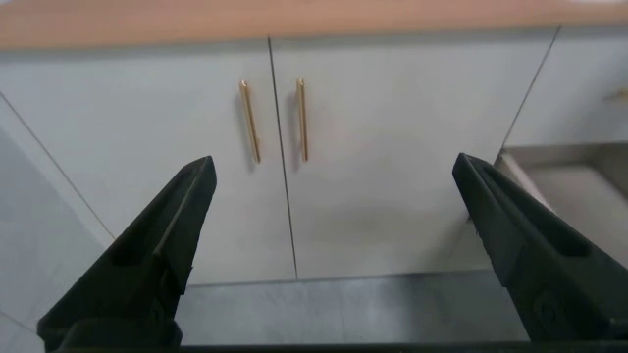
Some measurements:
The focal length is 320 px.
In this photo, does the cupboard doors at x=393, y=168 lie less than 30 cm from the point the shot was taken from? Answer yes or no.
no
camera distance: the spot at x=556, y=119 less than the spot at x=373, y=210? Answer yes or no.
yes
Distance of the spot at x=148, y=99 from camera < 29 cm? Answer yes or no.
no
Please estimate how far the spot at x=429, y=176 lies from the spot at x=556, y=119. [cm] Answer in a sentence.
They're about 22.8 cm apart.
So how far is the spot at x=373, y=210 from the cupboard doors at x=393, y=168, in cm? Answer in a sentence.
It's about 12.4 cm.
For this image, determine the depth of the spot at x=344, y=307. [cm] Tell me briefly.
94.3 cm.
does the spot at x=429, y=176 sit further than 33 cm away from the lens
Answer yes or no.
yes
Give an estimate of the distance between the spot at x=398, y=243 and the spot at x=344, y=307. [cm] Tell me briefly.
Estimated: 30.3 cm.
